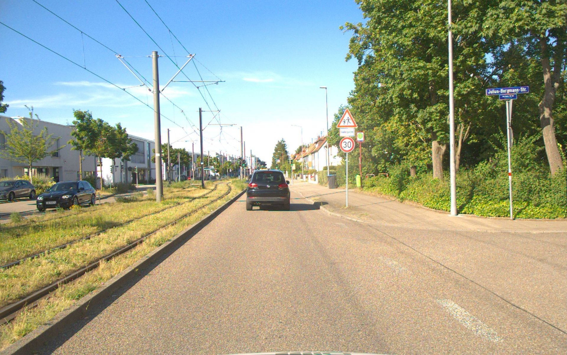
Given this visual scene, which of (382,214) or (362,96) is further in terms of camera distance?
(362,96)

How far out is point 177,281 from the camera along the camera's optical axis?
6.97 metres

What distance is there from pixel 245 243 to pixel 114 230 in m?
3.92

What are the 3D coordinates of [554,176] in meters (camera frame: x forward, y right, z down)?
(14.74, 8.22, 0.05)

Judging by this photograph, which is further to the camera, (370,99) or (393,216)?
(370,99)

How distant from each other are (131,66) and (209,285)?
21.3 metres

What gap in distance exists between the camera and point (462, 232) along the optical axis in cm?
1218

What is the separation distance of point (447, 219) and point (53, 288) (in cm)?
1132

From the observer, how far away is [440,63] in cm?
1715

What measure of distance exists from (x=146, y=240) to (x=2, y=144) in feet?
147

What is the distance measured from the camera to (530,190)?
15156mm

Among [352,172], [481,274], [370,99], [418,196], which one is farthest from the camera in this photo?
[352,172]

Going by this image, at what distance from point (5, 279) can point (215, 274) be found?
2.97m

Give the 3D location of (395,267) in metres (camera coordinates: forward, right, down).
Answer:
(8.03, 1.82, 1.49)

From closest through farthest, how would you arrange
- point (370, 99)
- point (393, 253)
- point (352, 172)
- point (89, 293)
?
point (89, 293)
point (393, 253)
point (370, 99)
point (352, 172)

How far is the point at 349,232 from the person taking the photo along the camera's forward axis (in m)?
12.5

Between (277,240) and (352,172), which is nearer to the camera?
(277,240)

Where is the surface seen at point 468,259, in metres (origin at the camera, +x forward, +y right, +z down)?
(8.56, 3.24, 1.45)

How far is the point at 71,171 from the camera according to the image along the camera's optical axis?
5808cm

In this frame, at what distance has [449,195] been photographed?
56.1ft

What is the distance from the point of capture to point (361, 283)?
22.5 feet

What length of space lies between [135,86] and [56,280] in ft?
59.4

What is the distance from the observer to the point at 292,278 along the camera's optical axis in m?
7.15
